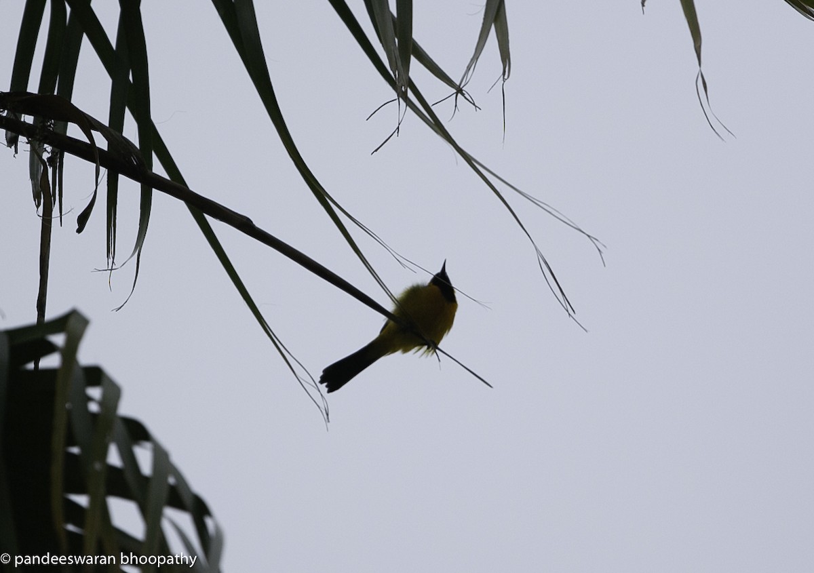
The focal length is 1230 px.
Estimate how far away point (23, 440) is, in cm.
58.5
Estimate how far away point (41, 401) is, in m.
0.581
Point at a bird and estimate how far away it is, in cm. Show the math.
Location: (402, 337)
Edge pixels: (325, 387), (454, 289)
Size in pixels = sqrt((454 - 325)^2 + (387 - 289)^2) = 162 px
Actual size: about 16.5 cm
Distance = focal length * actual size / size in pixels = 1230 * 16.5 / 162 = 125.3 cm
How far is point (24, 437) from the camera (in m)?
0.585
